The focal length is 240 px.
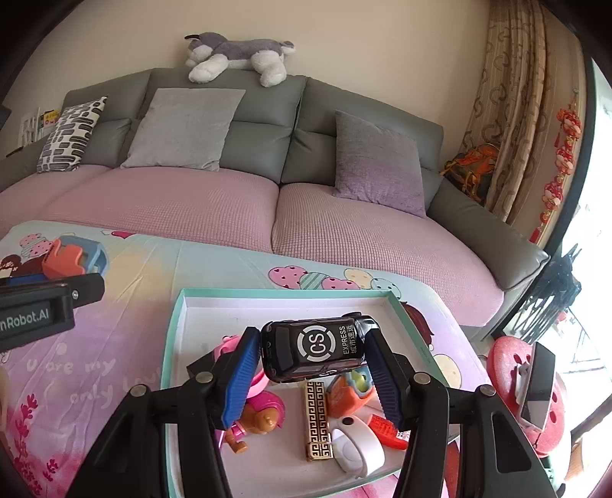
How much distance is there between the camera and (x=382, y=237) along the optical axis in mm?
574

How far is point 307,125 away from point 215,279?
863 mm

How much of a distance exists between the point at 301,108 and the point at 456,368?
1.088 metres

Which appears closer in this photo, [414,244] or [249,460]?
[249,460]

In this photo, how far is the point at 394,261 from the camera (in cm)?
52.2

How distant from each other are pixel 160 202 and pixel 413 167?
913 mm

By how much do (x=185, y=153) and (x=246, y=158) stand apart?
24.4 cm

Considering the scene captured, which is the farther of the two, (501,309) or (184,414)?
(501,309)

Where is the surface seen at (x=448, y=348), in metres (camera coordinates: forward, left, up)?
(0.299, -0.209, -0.118)

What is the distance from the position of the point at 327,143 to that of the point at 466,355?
2.893 feet

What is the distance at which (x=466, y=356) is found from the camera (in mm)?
295

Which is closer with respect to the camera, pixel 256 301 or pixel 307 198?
pixel 256 301

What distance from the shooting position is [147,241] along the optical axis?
1.123 ft

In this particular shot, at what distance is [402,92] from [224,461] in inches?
62.76

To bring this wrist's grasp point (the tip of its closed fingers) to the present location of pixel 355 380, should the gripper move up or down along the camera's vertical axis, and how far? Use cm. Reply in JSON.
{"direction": "down", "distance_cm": 4.8}

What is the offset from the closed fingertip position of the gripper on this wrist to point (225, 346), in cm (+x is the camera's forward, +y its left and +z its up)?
(5.6, 7.4, -2.8)

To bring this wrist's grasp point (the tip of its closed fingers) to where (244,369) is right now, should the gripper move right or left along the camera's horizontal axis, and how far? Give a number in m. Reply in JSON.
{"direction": "left", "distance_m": 0.028}

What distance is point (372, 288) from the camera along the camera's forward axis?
15.13 inches

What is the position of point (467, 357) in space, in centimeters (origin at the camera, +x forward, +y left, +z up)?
(29.3, -24.8, -13.7)

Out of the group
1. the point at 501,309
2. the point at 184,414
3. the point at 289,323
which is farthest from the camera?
the point at 501,309

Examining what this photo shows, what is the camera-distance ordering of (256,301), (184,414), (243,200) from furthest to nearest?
(243,200)
(256,301)
(184,414)

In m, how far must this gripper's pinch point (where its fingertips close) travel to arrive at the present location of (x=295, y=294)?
0.167

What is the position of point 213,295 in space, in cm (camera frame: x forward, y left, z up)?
(26.3, 11.5, -2.9)

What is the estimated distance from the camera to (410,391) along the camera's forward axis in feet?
0.227

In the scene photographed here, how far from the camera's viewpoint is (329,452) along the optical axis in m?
0.156

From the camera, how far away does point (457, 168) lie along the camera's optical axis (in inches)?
42.27

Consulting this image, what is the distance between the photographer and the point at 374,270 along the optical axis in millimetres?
448
